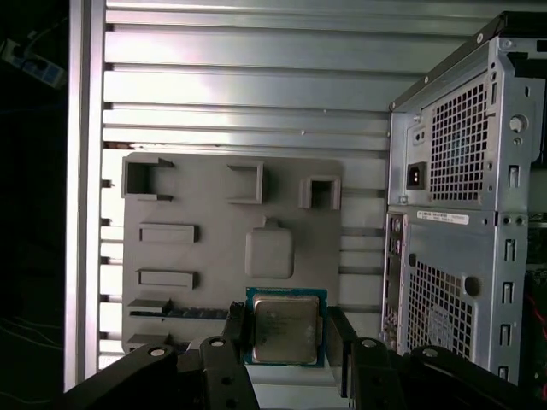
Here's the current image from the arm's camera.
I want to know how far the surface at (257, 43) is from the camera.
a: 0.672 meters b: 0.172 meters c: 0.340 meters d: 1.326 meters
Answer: c
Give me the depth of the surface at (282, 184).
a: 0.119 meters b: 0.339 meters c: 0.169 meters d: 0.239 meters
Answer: b
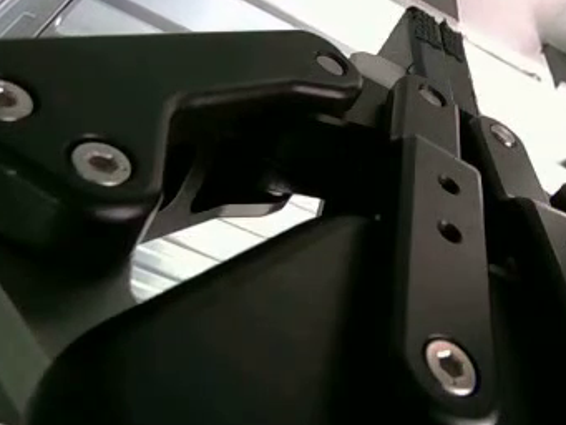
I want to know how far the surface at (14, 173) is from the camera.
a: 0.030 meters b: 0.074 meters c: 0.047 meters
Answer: b
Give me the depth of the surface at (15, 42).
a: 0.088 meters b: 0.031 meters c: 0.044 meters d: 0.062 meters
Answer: a
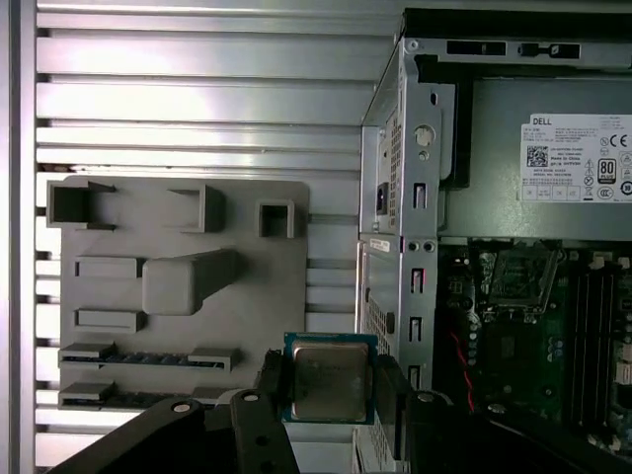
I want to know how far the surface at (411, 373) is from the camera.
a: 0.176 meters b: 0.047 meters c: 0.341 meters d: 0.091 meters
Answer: a
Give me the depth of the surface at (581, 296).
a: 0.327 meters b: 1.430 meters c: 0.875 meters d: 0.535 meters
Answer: a
